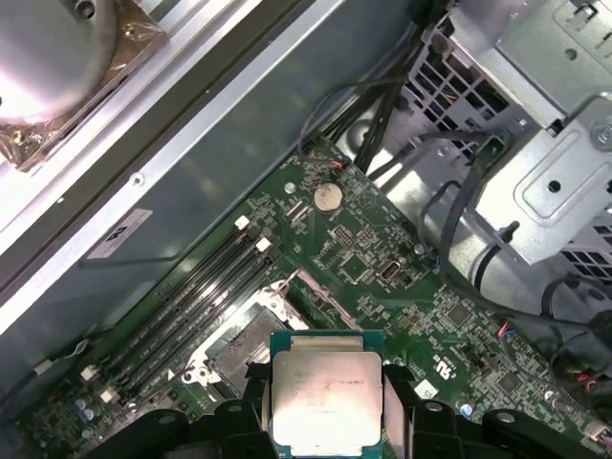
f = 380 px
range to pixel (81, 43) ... 26.7 cm
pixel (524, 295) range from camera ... 27.6 cm
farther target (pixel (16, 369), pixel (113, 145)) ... Pixel (16, 369)
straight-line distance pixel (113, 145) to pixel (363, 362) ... 11.7 cm
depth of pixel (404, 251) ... 26.8 cm
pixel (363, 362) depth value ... 14.5 cm
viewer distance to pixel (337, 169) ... 25.5 cm
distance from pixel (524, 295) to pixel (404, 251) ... 9.7 cm
